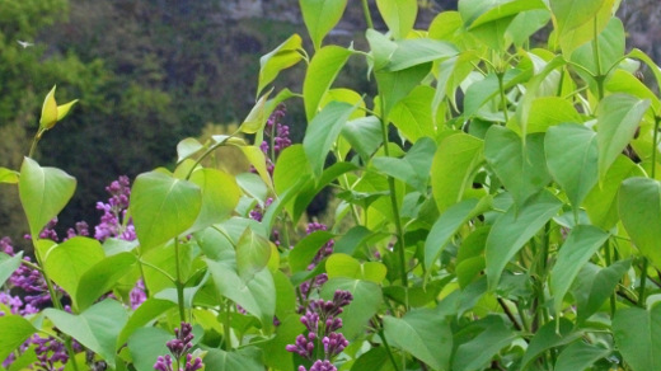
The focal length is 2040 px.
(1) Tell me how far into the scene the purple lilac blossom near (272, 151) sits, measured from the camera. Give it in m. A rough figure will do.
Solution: 1.52 meters
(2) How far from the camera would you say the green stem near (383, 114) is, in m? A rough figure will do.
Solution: 1.47 meters
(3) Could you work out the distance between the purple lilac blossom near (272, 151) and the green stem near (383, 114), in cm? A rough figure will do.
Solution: 10 centimeters
